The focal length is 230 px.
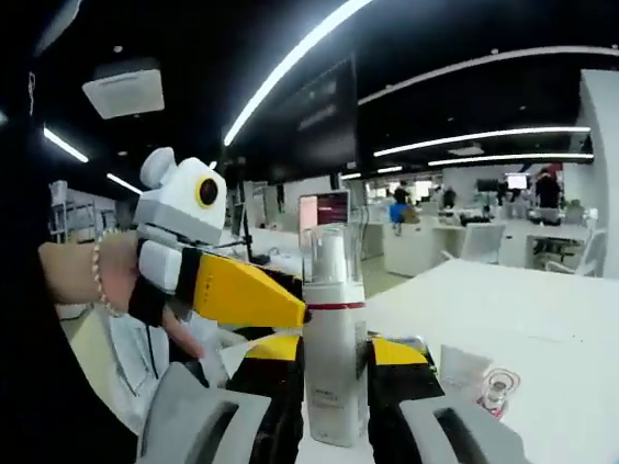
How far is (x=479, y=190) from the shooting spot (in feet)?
14.99

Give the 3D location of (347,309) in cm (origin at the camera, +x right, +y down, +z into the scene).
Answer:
(1.7, 3.6, 10.1)

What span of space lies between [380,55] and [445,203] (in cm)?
419.0

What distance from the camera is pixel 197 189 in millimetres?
166

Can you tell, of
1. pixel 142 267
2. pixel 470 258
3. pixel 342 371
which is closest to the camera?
pixel 342 371

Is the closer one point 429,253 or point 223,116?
point 429,253

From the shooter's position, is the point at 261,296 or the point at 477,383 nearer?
the point at 261,296

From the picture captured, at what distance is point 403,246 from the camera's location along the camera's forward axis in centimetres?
284.4

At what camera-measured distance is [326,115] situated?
2.114 ft

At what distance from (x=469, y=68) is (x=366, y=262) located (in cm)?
348.0

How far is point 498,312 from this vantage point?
1.582 feet

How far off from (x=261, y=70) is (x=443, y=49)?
2.19m

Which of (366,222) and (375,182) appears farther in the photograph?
(375,182)

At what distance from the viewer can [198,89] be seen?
2.37 metres

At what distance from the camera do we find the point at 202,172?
169 mm

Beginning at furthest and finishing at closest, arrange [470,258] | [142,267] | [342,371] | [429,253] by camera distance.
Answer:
[429,253] > [470,258] > [142,267] > [342,371]

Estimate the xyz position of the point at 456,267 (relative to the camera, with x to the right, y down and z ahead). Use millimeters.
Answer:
(707, 174, 954)

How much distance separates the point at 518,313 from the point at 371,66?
302.3cm

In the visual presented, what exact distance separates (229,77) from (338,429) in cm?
315.4

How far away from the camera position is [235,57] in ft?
6.29

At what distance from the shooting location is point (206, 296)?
10.5cm

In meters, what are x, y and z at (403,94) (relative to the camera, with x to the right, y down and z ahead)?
(1.396, -2.153, 2.921)

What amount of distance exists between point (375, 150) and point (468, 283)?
536.5 cm
